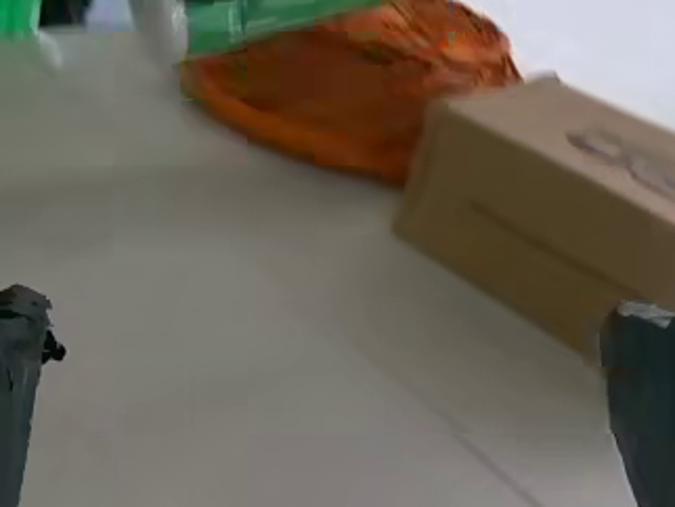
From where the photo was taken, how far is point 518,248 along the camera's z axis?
1.339ft

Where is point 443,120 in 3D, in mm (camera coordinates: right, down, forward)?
(50, -64, 410)

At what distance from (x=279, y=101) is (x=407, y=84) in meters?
0.078

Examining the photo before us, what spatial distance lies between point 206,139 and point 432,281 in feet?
0.572

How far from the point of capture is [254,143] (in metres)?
0.518

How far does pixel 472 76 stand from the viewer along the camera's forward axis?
520 millimetres

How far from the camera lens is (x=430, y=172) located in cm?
42.3

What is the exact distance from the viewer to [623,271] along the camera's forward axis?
0.379 m

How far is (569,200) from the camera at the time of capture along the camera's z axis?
0.388 m

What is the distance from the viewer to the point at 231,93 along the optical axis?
53.0 cm

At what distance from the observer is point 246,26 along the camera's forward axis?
0.378m

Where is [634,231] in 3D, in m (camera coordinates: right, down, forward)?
(0.127, -0.009, 0.373)

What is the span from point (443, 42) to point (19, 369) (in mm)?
479

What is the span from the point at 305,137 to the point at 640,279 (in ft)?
0.696

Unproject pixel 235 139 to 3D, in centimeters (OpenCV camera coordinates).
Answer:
(-6.5, -7.2, 51.9)

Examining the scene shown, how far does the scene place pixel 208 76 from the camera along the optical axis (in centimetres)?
54.4
